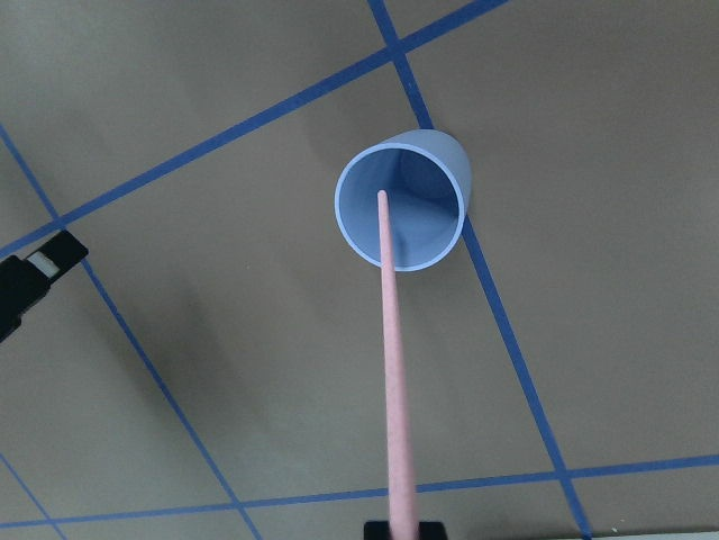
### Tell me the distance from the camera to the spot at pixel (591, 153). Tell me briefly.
Roughly 0.356 m from the viewpoint.

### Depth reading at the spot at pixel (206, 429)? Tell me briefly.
Its depth is about 0.612 m.

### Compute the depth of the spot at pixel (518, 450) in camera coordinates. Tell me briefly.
Depth: 0.479 m.

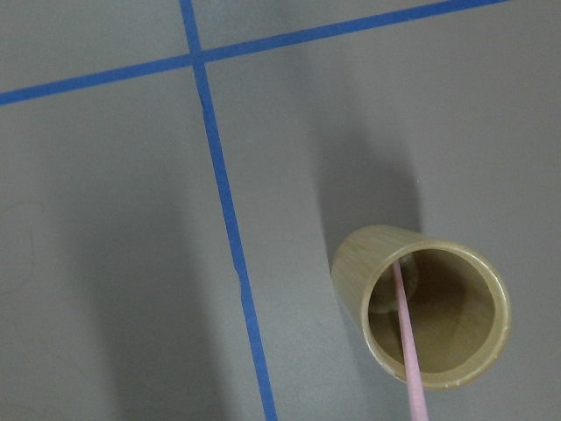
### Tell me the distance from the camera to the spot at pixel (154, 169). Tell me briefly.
Roughly 0.340 m from the viewpoint.

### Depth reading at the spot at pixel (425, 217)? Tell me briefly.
Its depth is about 0.343 m.

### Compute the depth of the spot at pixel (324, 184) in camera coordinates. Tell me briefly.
Depth: 0.342 m.

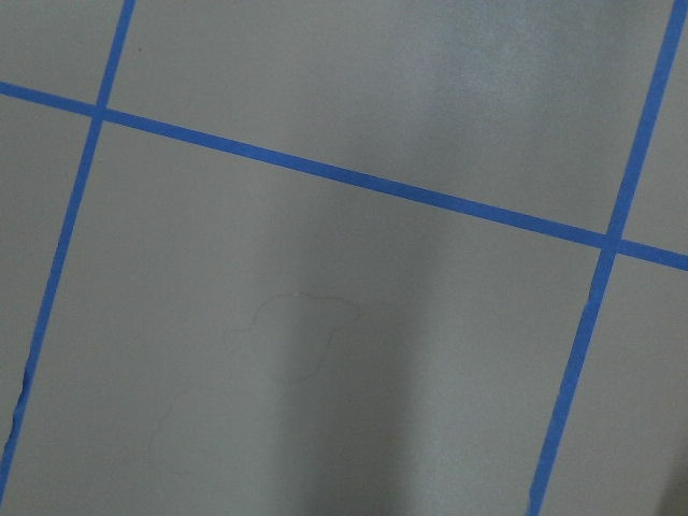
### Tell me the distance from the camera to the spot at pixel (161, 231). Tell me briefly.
Roughly 0.390 m from the viewpoint.

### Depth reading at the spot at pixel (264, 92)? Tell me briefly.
Its depth is about 0.377 m.

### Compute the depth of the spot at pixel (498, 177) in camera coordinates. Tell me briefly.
Depth: 0.349 m.

